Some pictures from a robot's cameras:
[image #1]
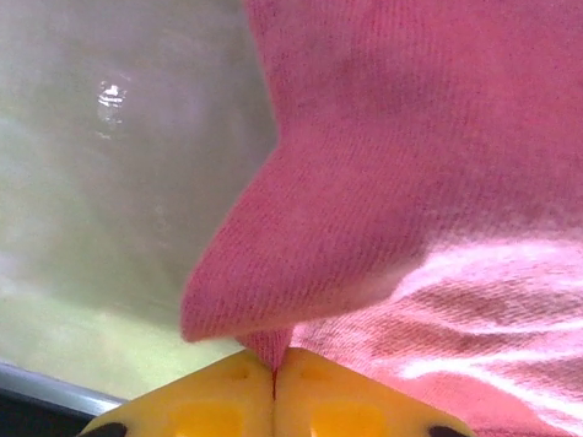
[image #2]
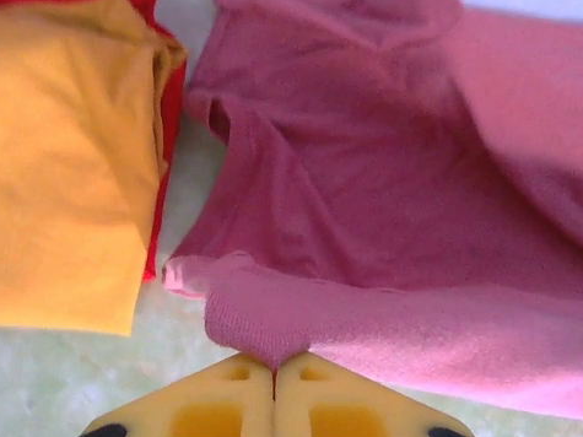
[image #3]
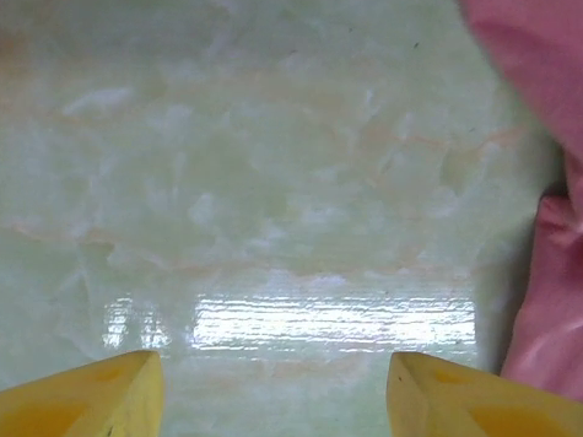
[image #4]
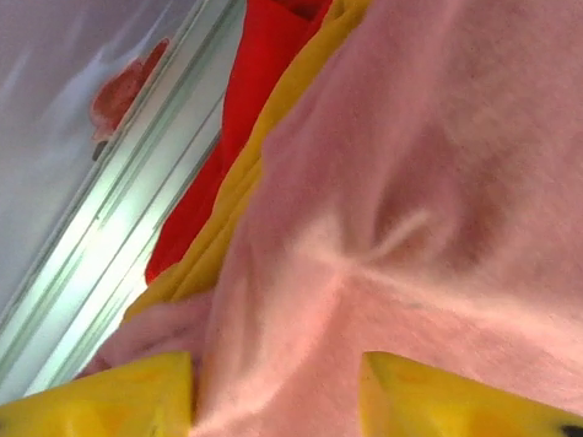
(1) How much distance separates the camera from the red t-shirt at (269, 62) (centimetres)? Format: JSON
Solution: {"result_cm": 16.6}
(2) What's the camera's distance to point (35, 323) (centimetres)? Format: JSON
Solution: {"result_cm": 30.2}
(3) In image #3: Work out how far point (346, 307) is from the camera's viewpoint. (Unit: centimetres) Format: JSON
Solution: {"result_cm": 22.2}
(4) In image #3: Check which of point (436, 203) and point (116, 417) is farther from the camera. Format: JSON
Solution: {"result": "point (436, 203)"}
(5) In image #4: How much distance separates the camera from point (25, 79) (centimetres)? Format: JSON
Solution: {"result_cm": 15.7}
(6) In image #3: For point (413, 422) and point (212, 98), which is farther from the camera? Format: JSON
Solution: {"result": "point (212, 98)"}
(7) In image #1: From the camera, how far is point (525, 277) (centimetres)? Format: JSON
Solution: {"result_cm": 8.9}
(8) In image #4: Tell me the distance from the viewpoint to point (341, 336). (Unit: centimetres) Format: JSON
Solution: {"result_cm": 11.8}
